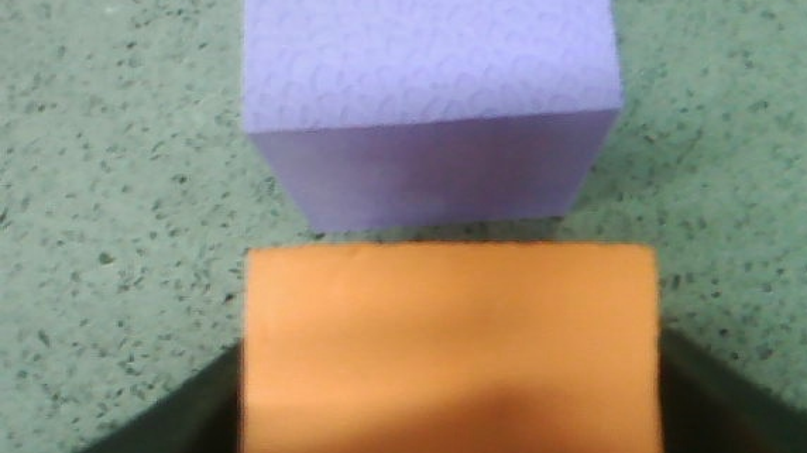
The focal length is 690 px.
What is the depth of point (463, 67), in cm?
11.1
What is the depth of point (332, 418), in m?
0.085
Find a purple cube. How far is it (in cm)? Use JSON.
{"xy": [433, 75], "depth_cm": 11.0}
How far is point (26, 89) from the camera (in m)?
0.177
